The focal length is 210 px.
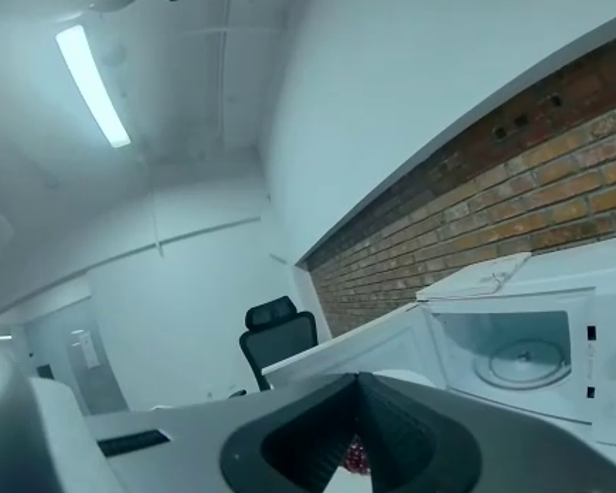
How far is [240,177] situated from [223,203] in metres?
0.435

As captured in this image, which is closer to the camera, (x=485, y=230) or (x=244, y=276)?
(x=485, y=230)

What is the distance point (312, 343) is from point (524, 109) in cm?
157.5

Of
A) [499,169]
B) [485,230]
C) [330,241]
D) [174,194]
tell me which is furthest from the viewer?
[174,194]

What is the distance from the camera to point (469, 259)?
2.143 feet

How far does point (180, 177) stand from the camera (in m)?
2.810

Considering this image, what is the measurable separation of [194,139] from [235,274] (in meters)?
1.767

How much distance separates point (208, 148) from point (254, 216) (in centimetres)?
113.4

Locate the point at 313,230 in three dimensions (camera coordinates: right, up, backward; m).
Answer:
(0.043, 0.132, -1.759)

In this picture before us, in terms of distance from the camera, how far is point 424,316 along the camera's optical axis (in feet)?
1.335

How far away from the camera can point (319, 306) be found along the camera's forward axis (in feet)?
9.072

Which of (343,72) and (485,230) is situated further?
(343,72)

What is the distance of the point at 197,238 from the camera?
272.5 centimetres

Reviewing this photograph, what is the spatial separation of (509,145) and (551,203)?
217mm

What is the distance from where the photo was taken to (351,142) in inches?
38.81

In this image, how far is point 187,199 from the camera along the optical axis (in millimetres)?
2783

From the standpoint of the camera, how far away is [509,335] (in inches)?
15.25

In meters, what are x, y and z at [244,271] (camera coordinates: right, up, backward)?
(-0.824, -0.307, -2.798)

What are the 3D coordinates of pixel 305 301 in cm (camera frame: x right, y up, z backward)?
(-5.1, -70.7, -277.3)

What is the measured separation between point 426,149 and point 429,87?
0.205 metres

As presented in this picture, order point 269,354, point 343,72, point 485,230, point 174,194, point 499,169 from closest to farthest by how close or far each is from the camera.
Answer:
1. point 499,169
2. point 485,230
3. point 343,72
4. point 269,354
5. point 174,194

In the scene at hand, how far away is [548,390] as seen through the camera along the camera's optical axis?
16.3 cm

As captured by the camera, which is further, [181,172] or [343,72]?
[181,172]
